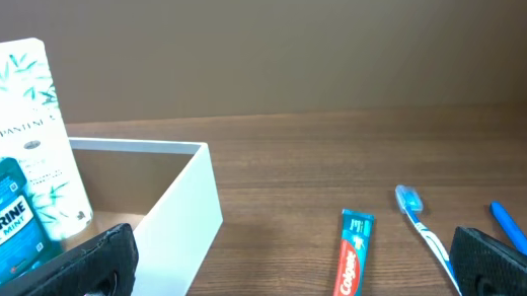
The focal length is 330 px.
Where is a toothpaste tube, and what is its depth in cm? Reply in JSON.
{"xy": [358, 221], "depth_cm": 34.8}
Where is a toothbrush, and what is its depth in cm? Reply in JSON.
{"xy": [409, 202], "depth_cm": 37.2}
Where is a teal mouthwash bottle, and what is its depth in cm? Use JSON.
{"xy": [17, 248], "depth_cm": 26.3}
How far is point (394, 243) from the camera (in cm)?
33.1
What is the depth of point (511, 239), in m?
0.327
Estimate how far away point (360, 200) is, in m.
0.394
